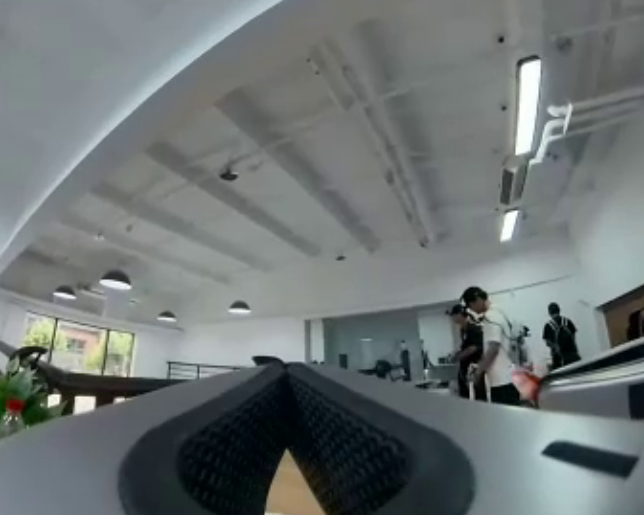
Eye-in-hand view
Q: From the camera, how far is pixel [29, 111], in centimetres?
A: 216.7
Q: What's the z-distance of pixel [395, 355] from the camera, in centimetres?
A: 592.1
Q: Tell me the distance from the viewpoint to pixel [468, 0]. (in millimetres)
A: 1704
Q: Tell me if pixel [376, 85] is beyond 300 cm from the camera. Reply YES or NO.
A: NO
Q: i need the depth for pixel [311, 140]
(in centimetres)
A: 340.1
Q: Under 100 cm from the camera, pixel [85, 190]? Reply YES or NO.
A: NO
